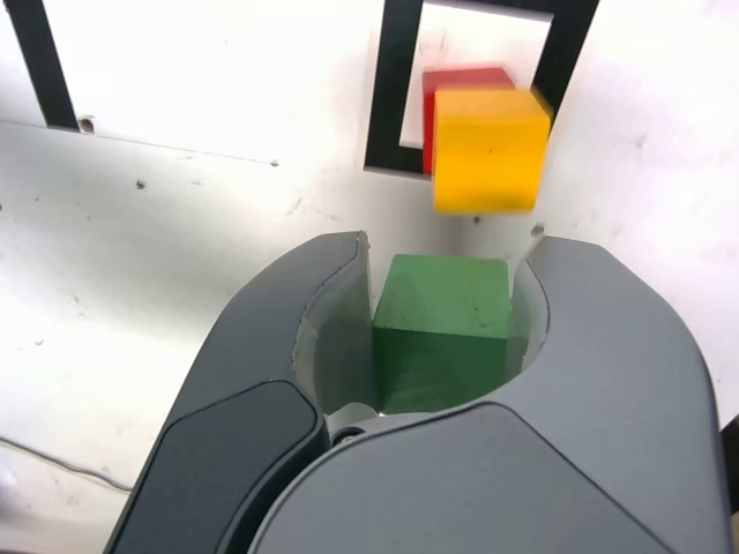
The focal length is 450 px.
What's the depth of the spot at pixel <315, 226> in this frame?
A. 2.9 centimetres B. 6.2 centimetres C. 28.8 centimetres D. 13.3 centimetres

C.

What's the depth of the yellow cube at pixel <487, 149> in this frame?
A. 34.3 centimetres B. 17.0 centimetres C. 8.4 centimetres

B.

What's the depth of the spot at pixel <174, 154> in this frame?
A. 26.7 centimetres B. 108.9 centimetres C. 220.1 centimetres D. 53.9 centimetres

A.

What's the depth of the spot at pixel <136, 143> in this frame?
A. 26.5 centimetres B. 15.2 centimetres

A.

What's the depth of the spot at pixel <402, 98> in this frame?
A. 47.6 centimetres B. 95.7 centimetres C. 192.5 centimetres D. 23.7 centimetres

D.

